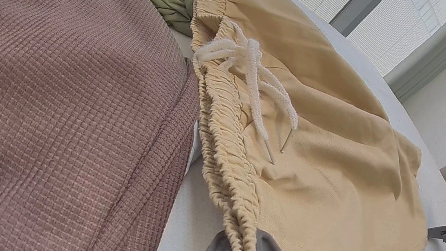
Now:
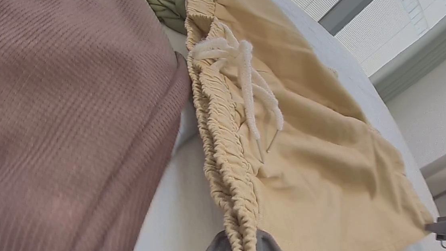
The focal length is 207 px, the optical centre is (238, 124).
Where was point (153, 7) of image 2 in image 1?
[161, 10]
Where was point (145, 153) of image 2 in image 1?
[153, 175]
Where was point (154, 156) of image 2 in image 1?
[165, 177]
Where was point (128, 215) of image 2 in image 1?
[136, 247]
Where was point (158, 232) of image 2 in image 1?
out of view
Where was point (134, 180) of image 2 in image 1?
[142, 207]
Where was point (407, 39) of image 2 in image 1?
[419, 38]
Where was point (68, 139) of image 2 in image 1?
[62, 162]
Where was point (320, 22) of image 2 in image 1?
[331, 23]
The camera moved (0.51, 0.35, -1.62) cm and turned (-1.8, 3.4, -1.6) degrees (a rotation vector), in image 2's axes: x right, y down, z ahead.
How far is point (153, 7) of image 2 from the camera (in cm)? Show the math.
Match in image 1: (161, 10)
Lens distortion: too large to triangulate
Estimated depth ≈ 18.9 cm
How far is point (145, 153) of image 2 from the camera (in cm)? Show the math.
Match in image 1: (153, 175)
Lens distortion: too large to triangulate
Estimated depth ≈ 9.7 cm
